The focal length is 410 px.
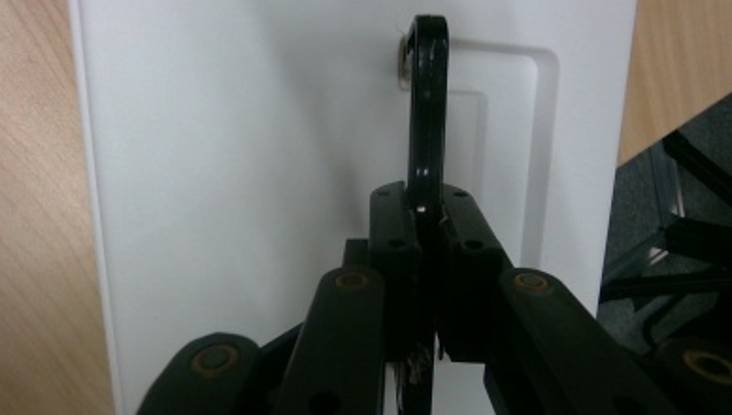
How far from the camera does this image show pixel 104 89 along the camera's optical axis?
14.7 cm

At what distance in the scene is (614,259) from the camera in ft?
3.790

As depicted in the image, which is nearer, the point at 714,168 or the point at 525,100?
the point at 525,100

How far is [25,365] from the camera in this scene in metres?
0.169

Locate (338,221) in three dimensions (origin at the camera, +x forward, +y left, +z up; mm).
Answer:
(186, 12, -6)

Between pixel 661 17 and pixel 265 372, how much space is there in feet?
1.008

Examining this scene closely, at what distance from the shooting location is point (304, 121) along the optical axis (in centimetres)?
17.4

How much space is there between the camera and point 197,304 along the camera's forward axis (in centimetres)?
18.0

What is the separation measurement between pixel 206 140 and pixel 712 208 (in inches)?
61.62

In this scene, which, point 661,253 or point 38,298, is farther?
point 661,253

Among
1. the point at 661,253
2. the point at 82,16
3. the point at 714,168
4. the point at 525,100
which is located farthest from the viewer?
the point at 661,253

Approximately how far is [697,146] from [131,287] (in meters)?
1.489

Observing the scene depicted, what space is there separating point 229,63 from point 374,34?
2.39 inches

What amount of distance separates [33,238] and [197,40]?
10.0 cm

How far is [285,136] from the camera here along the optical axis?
0.174 m

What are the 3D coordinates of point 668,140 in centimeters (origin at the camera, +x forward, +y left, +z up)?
(108.1, -82.3, 18.2)

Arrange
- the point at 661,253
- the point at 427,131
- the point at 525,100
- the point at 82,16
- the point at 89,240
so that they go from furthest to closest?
the point at 661,253, the point at 525,100, the point at 89,240, the point at 82,16, the point at 427,131

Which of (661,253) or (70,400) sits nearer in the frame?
(70,400)

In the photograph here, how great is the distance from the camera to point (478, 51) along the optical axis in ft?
0.599

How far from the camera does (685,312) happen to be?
50.71 inches

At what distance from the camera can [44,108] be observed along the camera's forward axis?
0.154m

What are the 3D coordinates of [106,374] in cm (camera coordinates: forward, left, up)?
(18.0, 11.2, -7.2)

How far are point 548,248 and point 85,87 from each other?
0.213 m
